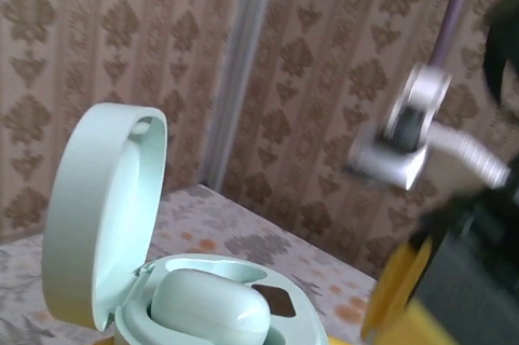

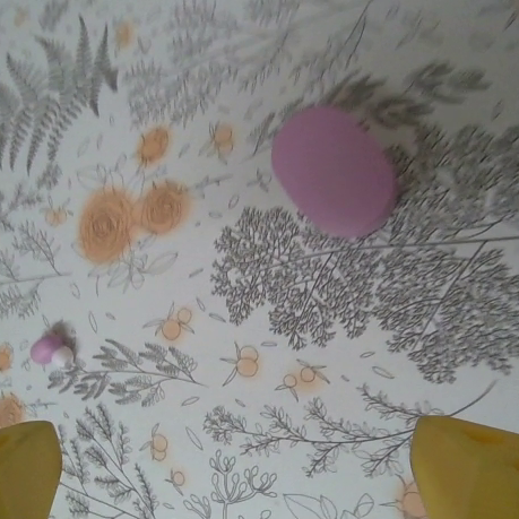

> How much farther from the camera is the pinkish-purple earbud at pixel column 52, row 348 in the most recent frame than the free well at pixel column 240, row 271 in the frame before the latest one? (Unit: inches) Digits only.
6.1
